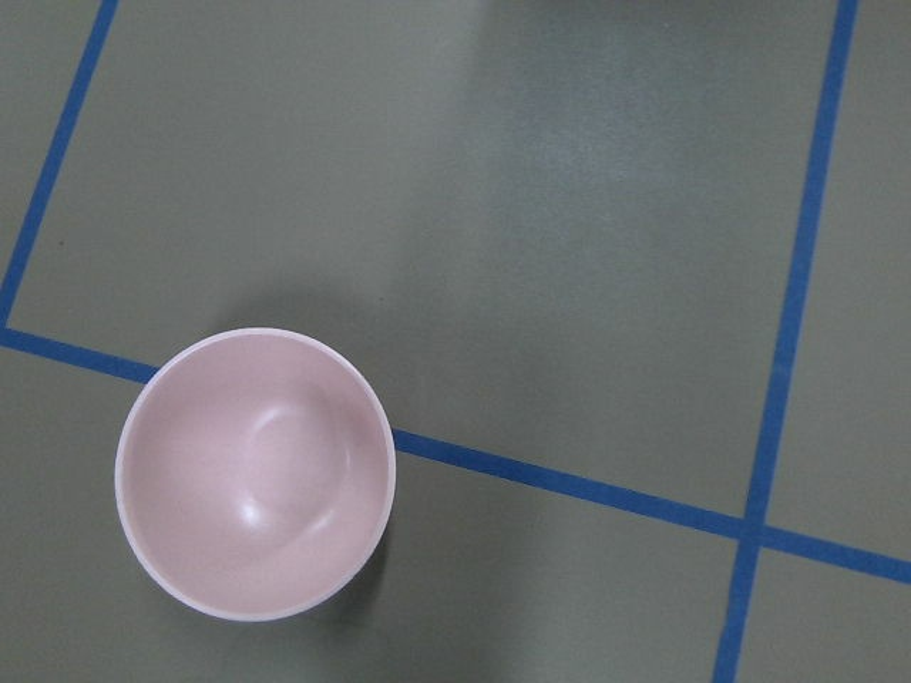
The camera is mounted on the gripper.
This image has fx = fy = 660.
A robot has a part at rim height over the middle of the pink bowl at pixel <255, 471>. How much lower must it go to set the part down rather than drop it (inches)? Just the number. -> 2.2
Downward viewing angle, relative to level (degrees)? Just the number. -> 81
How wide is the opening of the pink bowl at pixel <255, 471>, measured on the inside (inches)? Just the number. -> 4.5
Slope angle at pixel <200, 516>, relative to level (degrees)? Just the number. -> 65
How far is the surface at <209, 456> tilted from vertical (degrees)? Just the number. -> 39
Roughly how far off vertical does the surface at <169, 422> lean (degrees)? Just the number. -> 22
